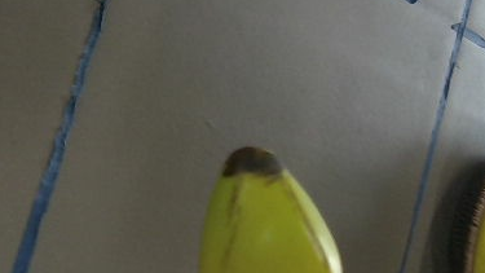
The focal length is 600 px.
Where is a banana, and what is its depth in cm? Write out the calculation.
Position in the image: (269, 264)
Edges: (202, 251), (336, 251)
Apparent span = 336 − 202 = 134 px
True span ≈ 3.5 cm
Distance from the camera = focal length × true span ÷ apparent span = 600 × 3.5 ÷ 134 = 15.7 cm
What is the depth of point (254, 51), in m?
0.450
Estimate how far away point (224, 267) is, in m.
0.148
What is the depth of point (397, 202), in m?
0.582
